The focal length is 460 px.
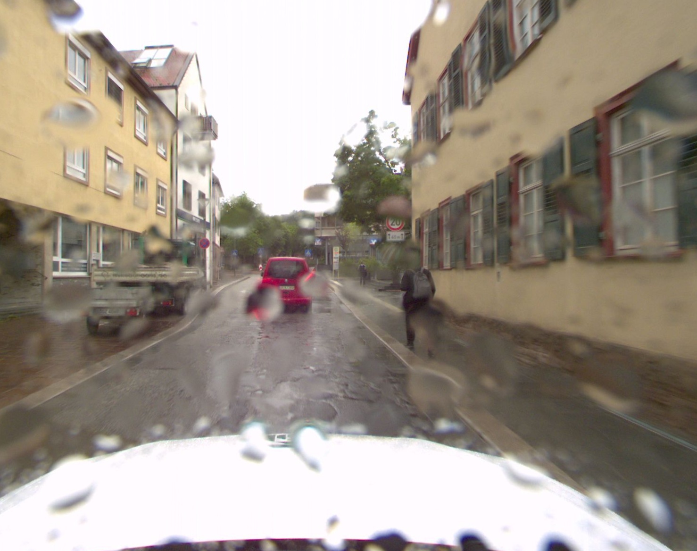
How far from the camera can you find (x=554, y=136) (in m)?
6.38

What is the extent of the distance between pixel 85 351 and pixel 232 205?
2592 inches

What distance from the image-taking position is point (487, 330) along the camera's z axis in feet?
28.3

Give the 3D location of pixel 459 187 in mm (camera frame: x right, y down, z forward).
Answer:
(2269, -1883, 10280)

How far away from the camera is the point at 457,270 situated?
1042cm

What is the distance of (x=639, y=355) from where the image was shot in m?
4.86

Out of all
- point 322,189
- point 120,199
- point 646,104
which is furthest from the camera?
point 322,189

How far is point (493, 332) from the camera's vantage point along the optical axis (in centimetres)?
837

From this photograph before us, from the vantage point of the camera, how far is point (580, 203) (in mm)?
5788

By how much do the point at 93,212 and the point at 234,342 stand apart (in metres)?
11.6

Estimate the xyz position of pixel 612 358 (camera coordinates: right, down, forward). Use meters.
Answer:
(2.65, 0.83, 5.24)

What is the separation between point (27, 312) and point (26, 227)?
2876 millimetres

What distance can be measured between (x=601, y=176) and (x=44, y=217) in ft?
49.0

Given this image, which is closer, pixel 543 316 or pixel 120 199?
pixel 543 316

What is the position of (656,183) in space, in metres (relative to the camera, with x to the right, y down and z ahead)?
(2.91, -0.89, 4.91)

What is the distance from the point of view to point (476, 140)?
30.5ft

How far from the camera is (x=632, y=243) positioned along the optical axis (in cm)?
523

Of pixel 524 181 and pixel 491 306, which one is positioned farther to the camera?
pixel 491 306

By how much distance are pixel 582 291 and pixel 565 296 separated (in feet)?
1.22

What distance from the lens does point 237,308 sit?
15378 millimetres

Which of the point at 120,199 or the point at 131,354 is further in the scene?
the point at 120,199

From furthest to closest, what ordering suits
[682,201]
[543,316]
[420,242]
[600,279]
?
1. [420,242]
2. [543,316]
3. [600,279]
4. [682,201]

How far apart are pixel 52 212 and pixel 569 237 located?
1487 cm
